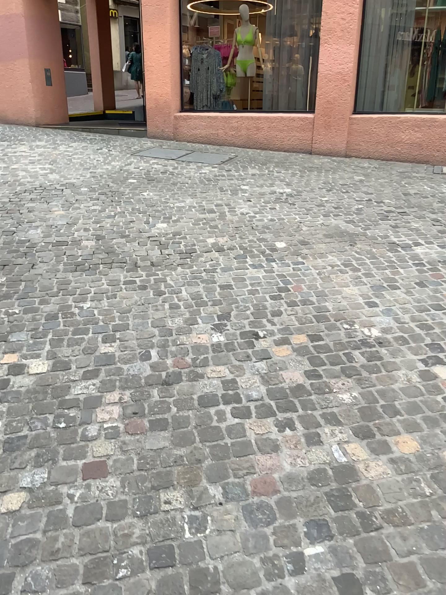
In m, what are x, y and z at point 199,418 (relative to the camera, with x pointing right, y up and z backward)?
(-0.10, -0.55, -2.15)

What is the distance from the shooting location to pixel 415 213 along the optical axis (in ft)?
15.4

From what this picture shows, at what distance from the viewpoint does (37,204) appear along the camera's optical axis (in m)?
4.78

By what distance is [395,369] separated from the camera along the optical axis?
97.6 inches

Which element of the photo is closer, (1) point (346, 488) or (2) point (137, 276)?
(1) point (346, 488)

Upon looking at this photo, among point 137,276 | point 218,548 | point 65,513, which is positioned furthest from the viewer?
point 137,276

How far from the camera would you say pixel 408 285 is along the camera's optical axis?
10.9 feet

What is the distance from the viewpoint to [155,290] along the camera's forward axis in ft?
10.7

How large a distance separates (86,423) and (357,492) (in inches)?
44.8

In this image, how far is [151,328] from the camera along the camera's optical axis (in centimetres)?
282

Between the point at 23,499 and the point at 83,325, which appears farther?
the point at 83,325

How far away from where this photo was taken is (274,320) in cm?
290

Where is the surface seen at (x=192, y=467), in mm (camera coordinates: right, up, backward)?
(-112, -677, -1902)

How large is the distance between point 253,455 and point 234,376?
1.71ft

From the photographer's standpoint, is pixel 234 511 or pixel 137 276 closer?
pixel 234 511

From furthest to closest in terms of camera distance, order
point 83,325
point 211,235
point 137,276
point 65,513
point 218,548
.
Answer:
point 211,235 → point 137,276 → point 83,325 → point 65,513 → point 218,548

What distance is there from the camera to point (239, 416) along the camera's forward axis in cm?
217

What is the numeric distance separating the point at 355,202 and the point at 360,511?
12.4 ft

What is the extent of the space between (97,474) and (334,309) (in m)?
1.74

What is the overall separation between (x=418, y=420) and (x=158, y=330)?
1.42 m

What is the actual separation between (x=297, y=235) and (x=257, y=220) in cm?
47

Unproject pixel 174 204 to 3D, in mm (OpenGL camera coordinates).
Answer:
(-473, 854, -4887)

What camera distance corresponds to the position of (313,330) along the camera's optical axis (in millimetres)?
2812
